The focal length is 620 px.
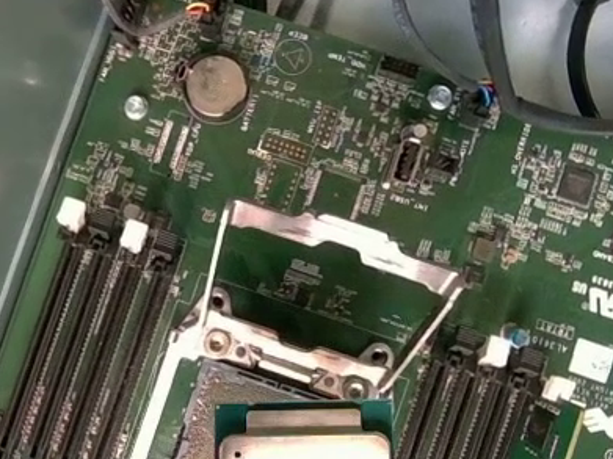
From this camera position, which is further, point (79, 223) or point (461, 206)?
point (461, 206)

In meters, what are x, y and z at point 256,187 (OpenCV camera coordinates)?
(-0.017, -0.014, 0.204)

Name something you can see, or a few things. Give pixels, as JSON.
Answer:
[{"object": "cpu cover", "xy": [339, 234]}]

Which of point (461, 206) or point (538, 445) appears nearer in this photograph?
point (538, 445)

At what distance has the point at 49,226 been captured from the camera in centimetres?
19.9

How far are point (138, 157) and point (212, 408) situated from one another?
0.085m

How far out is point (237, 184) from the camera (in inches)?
8.04

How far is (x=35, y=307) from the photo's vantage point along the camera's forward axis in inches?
7.82

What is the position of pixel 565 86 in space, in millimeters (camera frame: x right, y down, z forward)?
(91, -50, 226)

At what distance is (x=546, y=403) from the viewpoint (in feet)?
0.628

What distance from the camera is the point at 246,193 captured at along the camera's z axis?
0.670 feet

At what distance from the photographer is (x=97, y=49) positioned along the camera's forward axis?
20.0cm

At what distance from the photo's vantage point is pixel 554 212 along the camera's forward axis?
0.687ft

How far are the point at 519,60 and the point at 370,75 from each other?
5.7 cm

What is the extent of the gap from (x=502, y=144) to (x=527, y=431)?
0.092m

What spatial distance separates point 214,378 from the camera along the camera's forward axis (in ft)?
0.645

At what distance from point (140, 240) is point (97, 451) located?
0.073 metres
